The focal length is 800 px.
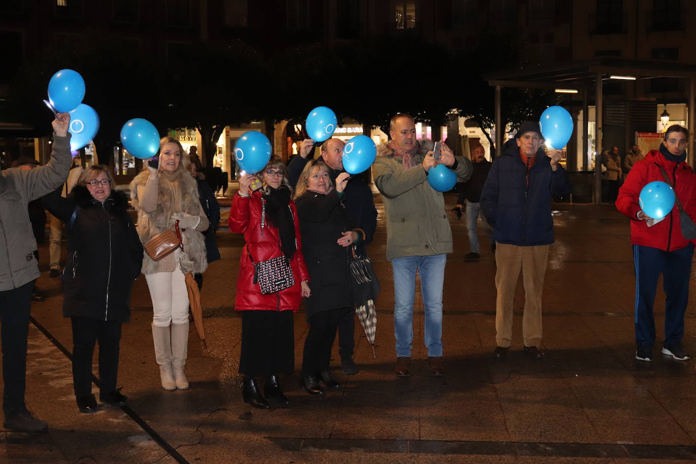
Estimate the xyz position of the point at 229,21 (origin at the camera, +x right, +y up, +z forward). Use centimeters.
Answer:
(-636, 1130, 4262)

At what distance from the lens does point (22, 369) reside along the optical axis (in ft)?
16.6

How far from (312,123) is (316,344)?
183cm

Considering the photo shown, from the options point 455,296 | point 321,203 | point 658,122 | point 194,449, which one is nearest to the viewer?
point 194,449

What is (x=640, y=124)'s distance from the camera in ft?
81.8

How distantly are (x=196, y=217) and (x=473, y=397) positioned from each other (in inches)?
95.0

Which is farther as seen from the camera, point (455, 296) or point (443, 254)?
point (455, 296)

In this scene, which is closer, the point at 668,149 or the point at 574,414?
the point at 574,414

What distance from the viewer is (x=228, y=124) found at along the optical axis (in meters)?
37.6

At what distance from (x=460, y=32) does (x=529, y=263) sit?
130 ft

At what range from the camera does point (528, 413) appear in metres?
5.19

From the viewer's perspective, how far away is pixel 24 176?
5.07m

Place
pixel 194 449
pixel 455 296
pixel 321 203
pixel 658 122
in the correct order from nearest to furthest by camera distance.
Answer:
pixel 194 449 → pixel 321 203 → pixel 455 296 → pixel 658 122

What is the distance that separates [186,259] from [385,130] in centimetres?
3089

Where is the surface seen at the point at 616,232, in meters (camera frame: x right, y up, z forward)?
(5.59, -0.01, 16.56)

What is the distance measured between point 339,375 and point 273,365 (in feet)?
2.92

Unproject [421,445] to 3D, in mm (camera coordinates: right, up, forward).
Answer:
(427, -1245, 4641)

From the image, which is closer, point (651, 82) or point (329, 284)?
point (329, 284)

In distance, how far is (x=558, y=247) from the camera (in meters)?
14.0

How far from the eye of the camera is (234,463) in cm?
443

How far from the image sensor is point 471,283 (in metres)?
10.2

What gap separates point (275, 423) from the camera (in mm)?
5094

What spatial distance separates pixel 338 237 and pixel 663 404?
2492 mm
